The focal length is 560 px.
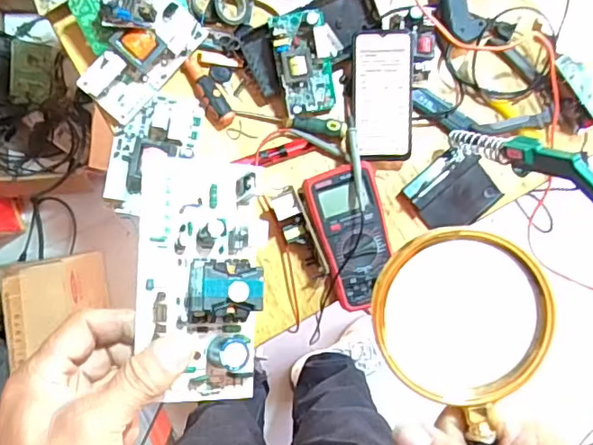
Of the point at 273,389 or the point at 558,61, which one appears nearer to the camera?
the point at 558,61

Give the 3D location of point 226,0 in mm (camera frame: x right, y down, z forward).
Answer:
(-91, -289, 730)

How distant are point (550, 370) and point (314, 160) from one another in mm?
987

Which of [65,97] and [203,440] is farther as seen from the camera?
[65,97]

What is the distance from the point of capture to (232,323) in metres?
0.346

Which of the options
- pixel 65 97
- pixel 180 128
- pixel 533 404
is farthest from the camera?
pixel 533 404

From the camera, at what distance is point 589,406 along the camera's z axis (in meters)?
1.315

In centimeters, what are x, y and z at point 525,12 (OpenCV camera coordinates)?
(30.2, -27.7, 74.0)

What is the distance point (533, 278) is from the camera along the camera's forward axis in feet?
0.933

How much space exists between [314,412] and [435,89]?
492 millimetres

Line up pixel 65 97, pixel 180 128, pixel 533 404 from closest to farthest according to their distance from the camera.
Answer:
pixel 180 128, pixel 65 97, pixel 533 404

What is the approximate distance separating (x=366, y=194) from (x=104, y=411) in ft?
1.561

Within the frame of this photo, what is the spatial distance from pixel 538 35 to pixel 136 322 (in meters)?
0.643

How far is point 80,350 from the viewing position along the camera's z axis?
1.025 feet

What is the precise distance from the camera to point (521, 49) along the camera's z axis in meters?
0.759

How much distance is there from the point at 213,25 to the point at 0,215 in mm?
758

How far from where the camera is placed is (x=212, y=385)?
0.340 metres

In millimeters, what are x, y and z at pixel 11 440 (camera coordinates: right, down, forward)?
(-137, 105, 269)

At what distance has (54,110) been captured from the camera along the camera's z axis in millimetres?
1176

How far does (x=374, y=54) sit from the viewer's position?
0.707 metres

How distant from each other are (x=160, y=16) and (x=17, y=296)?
20.51 inches

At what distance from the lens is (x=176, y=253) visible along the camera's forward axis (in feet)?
1.128

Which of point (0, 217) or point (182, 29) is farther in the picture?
point (0, 217)
